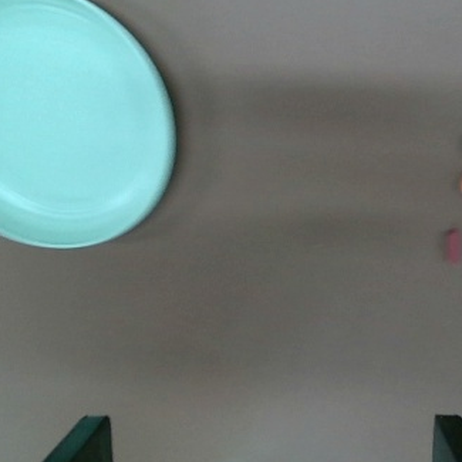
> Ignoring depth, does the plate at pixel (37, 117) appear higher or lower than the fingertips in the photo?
higher
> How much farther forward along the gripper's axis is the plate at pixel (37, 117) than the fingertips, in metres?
0.265 metres
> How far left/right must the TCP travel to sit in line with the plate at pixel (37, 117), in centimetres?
left: 19.7 centimetres
